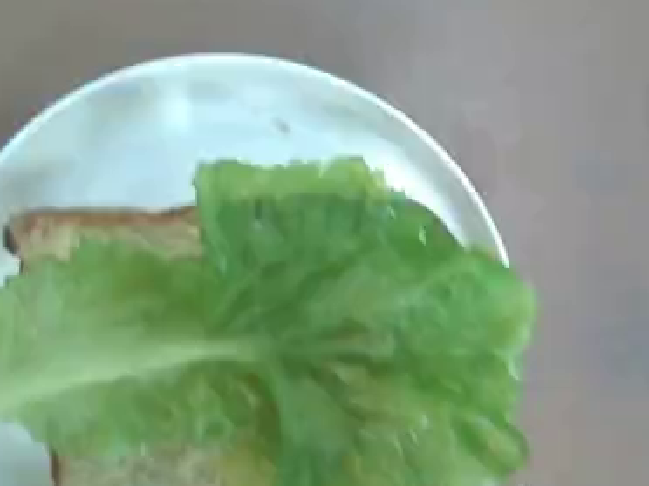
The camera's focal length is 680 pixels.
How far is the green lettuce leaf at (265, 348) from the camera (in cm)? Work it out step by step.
Real span ≈ 14.9 cm
Edges: (59, 261), (523, 459)
Span in the image = √((523 - 59)² + (459 - 261)²) = 504 px
Distance = focal length · real span / span in the image = 680 · 14.9 / 504 = 20.1 cm
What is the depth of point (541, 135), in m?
0.228
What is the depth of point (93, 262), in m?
0.198
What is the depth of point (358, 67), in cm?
22.1
